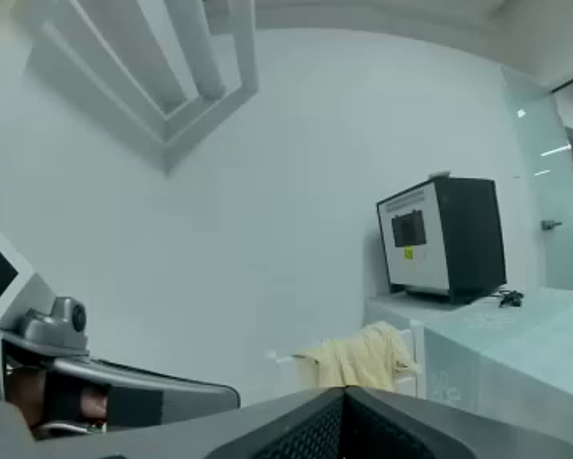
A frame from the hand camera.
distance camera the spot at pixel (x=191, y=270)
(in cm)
121.7 centimetres
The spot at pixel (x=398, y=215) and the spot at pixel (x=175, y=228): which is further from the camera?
the spot at pixel (x=175, y=228)
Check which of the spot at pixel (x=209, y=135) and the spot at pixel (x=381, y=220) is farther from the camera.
the spot at pixel (x=209, y=135)
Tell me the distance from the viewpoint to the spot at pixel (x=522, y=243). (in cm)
118.8 centimetres
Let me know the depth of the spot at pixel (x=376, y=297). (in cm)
116.7 centimetres
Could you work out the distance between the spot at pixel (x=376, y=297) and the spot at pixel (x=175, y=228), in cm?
109.6 centimetres
